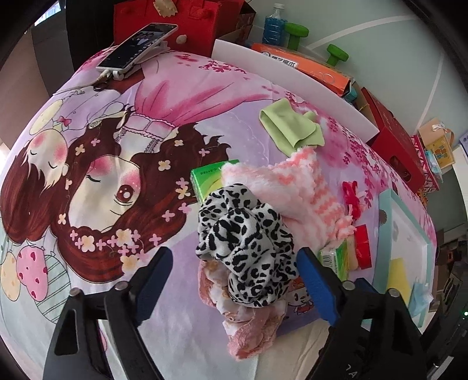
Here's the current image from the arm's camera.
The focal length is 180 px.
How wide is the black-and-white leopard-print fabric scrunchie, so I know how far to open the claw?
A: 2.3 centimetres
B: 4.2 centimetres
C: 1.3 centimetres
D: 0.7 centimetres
B
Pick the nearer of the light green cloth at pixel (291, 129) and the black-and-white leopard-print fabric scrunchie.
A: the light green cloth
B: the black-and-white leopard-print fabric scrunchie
B
